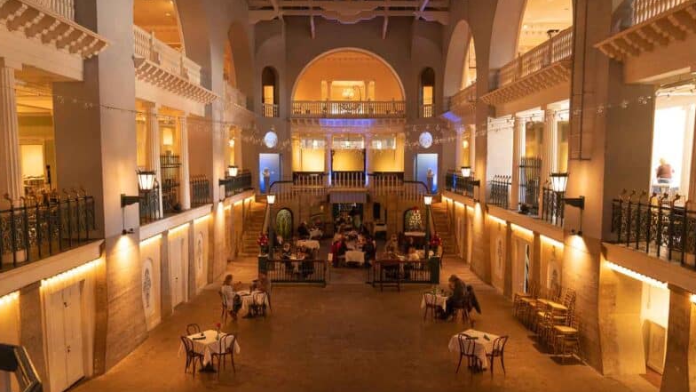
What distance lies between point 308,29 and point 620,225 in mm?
21026

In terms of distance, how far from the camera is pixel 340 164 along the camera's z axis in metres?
33.0

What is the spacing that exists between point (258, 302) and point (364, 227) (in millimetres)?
12270

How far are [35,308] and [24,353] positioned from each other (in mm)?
6550

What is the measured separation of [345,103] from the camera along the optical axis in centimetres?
2813

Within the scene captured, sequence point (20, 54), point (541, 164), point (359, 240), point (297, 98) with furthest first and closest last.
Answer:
point (297, 98), point (359, 240), point (541, 164), point (20, 54)

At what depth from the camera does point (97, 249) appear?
974 cm

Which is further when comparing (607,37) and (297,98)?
(297,98)

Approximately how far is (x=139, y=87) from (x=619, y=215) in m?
10.8

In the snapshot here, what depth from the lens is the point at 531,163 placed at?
1515cm

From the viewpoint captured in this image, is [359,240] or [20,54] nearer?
[20,54]

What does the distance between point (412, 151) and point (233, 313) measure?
655 inches

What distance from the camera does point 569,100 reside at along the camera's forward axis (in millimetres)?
11556

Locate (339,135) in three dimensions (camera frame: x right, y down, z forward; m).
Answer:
(-0.53, -3.78, 32.10)

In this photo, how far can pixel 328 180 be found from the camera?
26798mm

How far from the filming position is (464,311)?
44.5 ft

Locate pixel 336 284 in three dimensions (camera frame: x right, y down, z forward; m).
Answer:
(-0.37, 2.98, 17.17)

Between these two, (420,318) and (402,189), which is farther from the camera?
(402,189)

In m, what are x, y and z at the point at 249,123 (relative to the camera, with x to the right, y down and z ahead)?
(-4.76, -3.54, 24.89)

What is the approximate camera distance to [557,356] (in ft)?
35.7

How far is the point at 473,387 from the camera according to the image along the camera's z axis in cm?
947

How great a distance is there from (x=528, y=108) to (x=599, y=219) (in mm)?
5145

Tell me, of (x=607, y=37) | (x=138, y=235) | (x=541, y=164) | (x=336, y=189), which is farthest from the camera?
(x=336, y=189)
